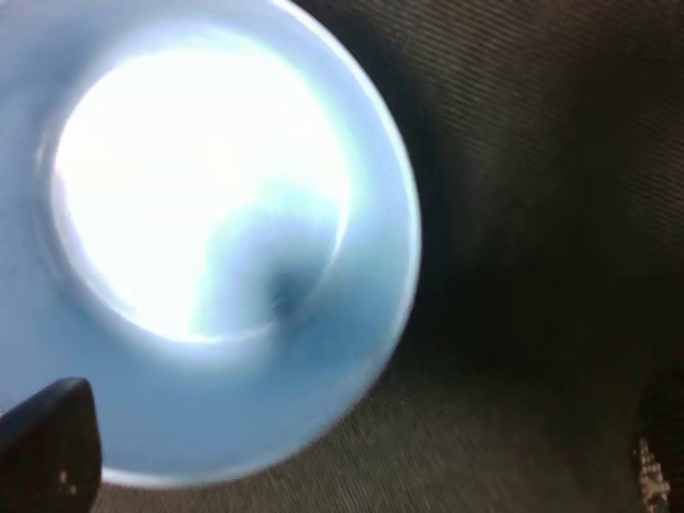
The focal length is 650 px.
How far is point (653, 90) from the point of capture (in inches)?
7.93

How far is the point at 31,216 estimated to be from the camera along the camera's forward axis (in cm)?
19.0

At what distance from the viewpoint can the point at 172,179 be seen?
0.198m

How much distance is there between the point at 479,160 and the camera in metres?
0.204

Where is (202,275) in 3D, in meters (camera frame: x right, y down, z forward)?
(-0.044, 0.007, 0.205)

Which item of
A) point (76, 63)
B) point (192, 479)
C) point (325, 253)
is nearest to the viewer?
point (192, 479)

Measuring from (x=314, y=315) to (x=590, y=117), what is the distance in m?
0.105

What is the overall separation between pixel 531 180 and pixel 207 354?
0.116 m

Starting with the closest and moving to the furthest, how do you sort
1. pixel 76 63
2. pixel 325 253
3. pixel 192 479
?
pixel 192 479 < pixel 76 63 < pixel 325 253

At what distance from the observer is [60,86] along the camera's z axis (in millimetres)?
183

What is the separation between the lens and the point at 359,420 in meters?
0.221

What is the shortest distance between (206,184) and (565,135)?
112 millimetres

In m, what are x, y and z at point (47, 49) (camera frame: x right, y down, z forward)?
(-0.076, -0.053, 0.170)

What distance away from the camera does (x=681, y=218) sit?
0.211 metres

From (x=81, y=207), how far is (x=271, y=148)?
6.1 centimetres

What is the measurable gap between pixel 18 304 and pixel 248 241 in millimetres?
66

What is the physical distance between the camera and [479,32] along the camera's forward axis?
0.196 m

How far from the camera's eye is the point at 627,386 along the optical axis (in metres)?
0.222

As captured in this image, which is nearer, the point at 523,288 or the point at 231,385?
the point at 231,385

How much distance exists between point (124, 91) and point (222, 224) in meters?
0.048

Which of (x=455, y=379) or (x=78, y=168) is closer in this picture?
(x=78, y=168)

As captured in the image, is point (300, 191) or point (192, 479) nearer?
point (192, 479)

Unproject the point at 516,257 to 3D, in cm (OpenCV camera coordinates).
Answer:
(5.7, 0.1, 21.1)
